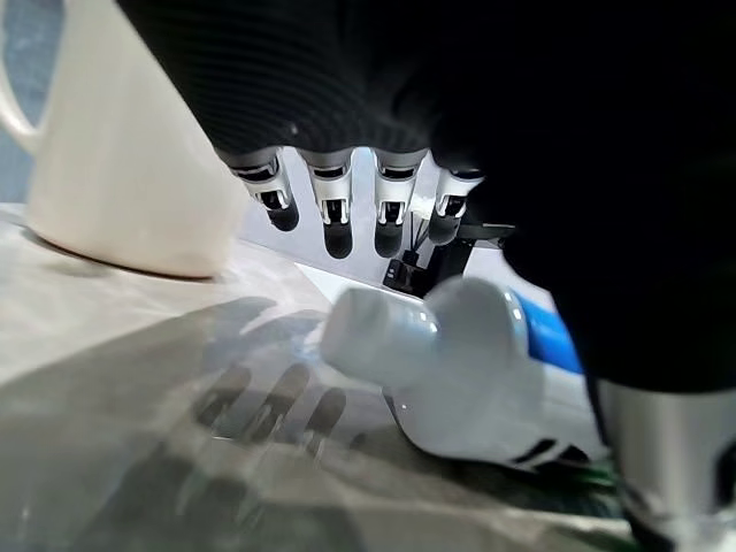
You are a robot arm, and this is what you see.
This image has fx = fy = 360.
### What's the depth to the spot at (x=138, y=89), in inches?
7.3 inches

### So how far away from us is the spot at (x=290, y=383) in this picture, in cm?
13.5 centimetres

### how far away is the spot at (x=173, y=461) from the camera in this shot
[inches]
3.2 inches

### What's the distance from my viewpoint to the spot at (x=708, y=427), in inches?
2.5 inches

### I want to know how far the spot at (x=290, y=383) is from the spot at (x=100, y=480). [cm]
6.8 centimetres

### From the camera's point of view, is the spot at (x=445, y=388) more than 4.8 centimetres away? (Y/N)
Y

